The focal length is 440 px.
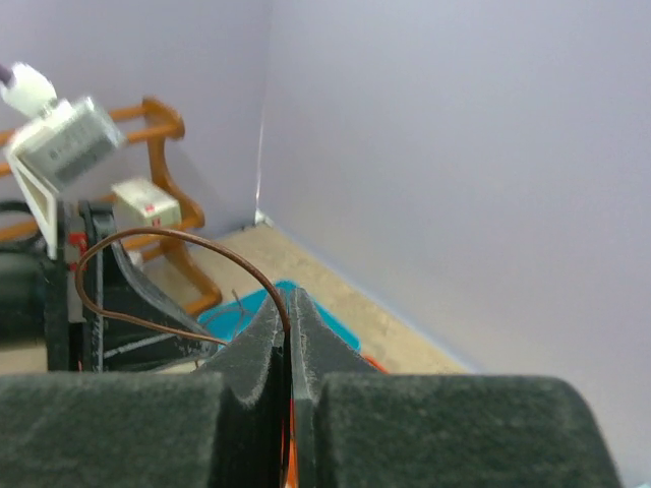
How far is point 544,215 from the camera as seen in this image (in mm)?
556

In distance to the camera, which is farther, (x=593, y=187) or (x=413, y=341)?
(x=413, y=341)

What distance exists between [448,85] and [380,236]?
0.27m

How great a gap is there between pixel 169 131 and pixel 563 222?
516 millimetres

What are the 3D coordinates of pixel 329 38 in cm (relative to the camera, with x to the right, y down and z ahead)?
(0.4, -32.2, 69.6)

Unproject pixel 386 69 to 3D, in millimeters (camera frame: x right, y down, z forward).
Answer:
(85, -250, 644)

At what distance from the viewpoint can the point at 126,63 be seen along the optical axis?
63.3cm

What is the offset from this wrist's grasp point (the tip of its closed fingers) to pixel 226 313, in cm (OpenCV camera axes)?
(-14.2, 9.1, 52.9)

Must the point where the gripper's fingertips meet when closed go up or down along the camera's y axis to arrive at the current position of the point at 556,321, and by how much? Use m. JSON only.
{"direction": "down", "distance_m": 0.083}

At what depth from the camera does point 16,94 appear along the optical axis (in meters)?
0.18

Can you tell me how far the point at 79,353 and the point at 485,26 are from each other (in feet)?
1.77

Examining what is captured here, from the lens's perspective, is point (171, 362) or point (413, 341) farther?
point (413, 341)

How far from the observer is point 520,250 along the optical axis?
1.947ft

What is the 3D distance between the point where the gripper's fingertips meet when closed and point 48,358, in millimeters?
145

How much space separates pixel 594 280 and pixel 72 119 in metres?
0.56

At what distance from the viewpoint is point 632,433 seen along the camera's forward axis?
570mm

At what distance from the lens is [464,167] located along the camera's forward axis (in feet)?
2.00

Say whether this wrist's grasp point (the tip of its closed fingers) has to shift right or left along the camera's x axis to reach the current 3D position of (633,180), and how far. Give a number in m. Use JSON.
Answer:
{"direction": "right", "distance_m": 0.332}

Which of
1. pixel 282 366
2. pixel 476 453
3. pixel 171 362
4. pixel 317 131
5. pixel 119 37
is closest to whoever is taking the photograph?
pixel 476 453

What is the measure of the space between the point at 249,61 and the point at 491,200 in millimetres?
487

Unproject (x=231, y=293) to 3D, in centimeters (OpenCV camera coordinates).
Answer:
(-16.8, 8.7, 77.2)

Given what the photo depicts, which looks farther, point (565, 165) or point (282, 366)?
point (565, 165)

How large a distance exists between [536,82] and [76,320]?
51.9 centimetres

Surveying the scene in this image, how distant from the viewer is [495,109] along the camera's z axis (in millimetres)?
554

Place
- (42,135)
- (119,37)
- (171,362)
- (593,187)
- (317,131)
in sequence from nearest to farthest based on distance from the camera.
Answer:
1. (42,135)
2. (171,362)
3. (593,187)
4. (119,37)
5. (317,131)

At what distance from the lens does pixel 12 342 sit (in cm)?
20.8

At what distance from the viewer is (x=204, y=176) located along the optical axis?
855mm
